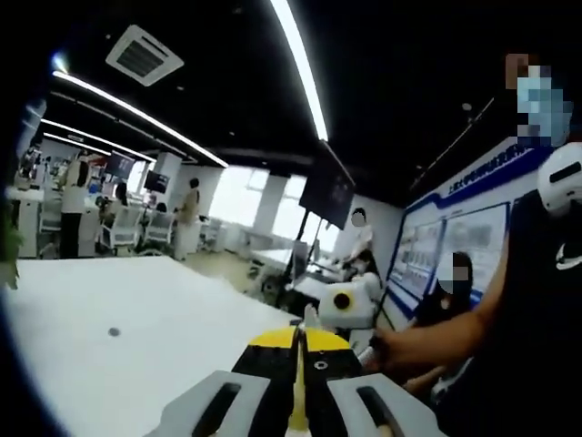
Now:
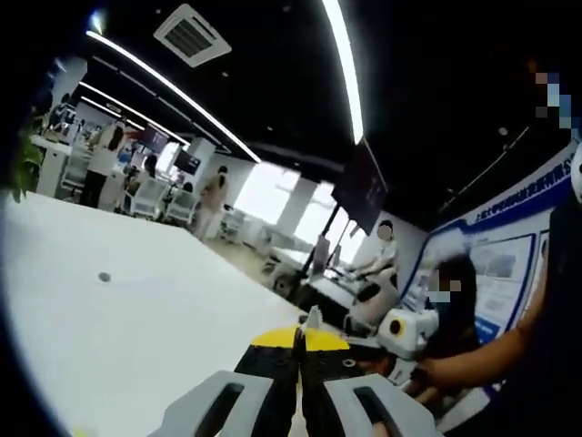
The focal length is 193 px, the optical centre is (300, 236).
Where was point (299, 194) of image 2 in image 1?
[271, 191]
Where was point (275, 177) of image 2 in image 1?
[245, 179]
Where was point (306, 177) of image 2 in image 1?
[275, 173]
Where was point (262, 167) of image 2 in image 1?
[230, 171]
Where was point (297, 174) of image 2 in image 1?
[266, 172]
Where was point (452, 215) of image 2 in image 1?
[425, 189]
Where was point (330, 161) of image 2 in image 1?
[297, 155]
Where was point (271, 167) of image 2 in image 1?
[239, 170]
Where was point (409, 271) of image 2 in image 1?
[391, 249]
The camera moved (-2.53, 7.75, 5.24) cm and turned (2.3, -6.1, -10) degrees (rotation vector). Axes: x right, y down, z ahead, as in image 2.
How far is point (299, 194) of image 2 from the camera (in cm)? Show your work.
Match in image 1: (271, 191)
Lens distortion: small
Corrected for the turn = (271, 191) rotated by (-2.3, 6.1, 10) degrees = (299, 197)
Shift in y = 197 − 194 = 3 px, too small to triangulate
Depth by eye ≈ 497.5 cm
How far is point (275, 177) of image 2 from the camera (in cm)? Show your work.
Match in image 1: (245, 179)
Lens distortion: small
Corrected for the turn = (245, 179) rotated by (-2.3, 6.1, 10) degrees = (277, 182)
Shift in y = 182 − 177 = 5 px, too small to triangulate
Depth by eye ≈ 519.1 cm
